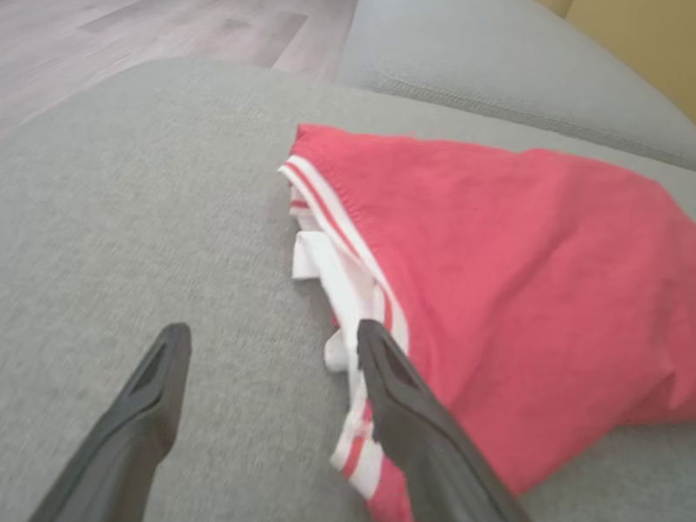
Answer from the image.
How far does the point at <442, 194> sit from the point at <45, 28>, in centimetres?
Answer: Somewhere around 176.7 centimetres.
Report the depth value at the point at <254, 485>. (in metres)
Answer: Close to 0.137 metres.
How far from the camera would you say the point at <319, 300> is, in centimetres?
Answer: Somewhere near 19.6 centimetres.
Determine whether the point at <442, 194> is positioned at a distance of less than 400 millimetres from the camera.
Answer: yes
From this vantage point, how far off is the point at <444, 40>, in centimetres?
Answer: Looks like 72.3 centimetres.
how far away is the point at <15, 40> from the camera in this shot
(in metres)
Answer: I'd estimate 1.221 metres.
